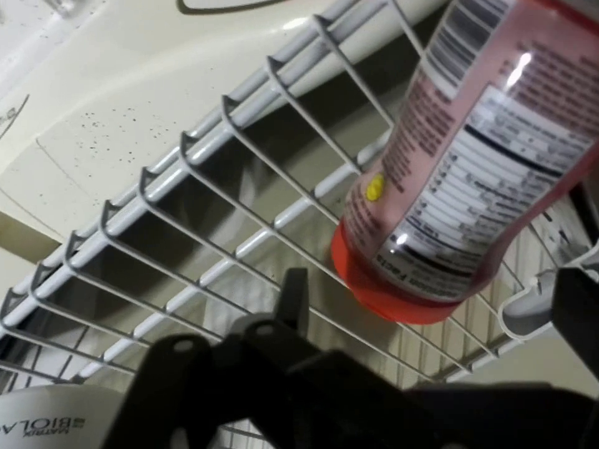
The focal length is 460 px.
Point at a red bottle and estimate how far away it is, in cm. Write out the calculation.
Position in the image: (482, 161)
Endpoints: (412, 78), (549, 205)
Span in pixels = sqrt((549 - 412)^2 + (205 - 78)^2) = 187 px
Physical span: about 6.3 cm
Distance from the camera = focal length * physical span / span in pixels = 460 * 6.3 / 187 = 15.5 cm
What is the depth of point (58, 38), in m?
0.41
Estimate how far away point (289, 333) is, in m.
0.11
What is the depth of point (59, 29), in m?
0.41
